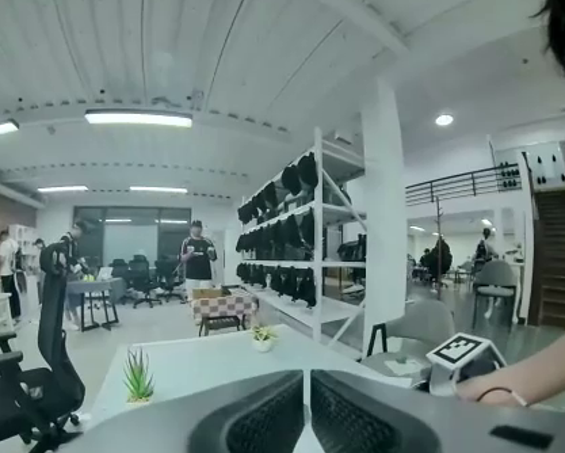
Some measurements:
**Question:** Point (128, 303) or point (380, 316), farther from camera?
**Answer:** point (128, 303)

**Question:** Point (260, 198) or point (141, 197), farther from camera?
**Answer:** point (141, 197)

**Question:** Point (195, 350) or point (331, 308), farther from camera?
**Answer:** point (331, 308)

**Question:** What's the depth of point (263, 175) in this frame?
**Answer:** 4.87 m

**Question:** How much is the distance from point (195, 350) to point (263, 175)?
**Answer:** 4.61 m

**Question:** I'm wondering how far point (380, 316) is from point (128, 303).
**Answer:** 5.46 m

